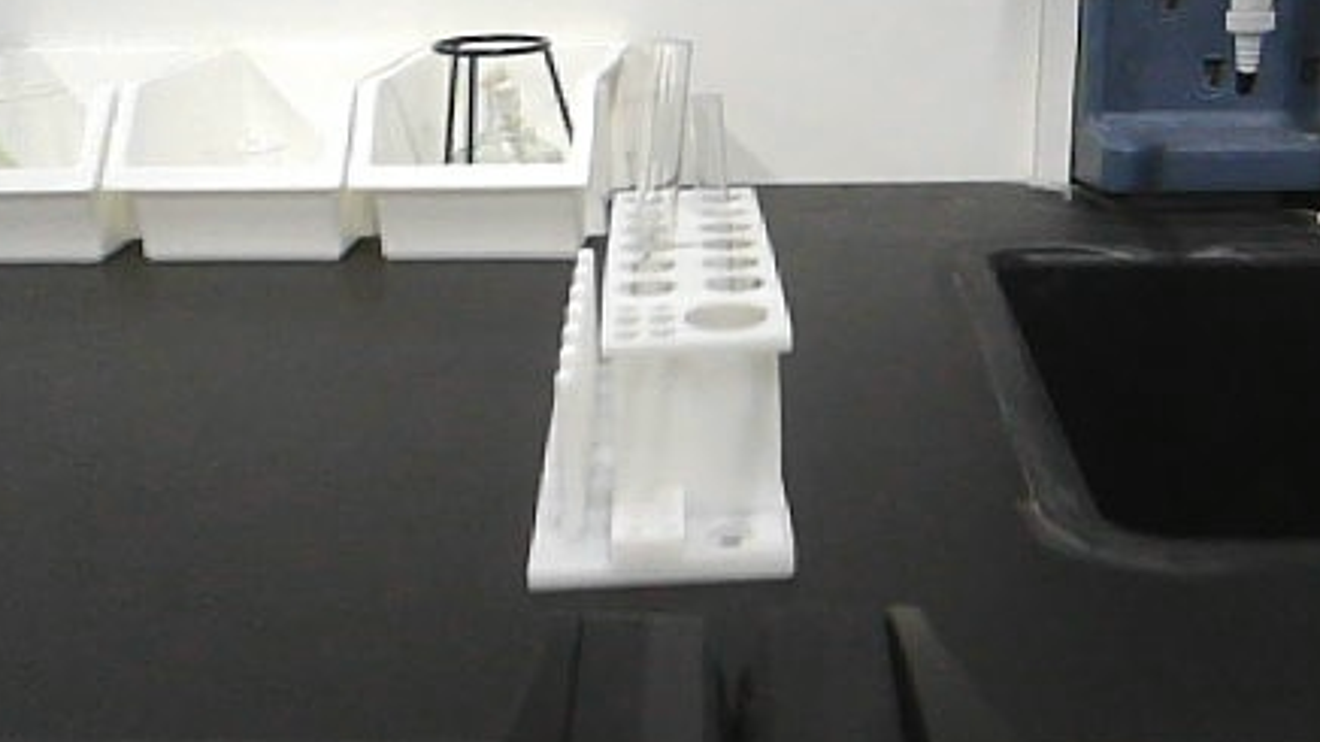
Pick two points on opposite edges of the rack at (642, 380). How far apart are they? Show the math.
Physical size ≈ 8.5 cm
Opposite edges: (555, 380), (779, 380)
Size in pixels = 779 − 555 = 224 px
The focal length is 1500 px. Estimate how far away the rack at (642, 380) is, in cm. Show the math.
Distance from the camera = focal length × physical size / size in pixels = 1500 × 8.5 / 224 = 56.9 cm
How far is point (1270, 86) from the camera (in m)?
1.10
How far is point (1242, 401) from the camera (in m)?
0.97
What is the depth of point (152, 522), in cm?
62.2
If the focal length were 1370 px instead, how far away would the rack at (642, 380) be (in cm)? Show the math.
Distance from the camera = focal length × physical size / size in pixels = 1370 × 8.5 / 224 = 52.0 cm
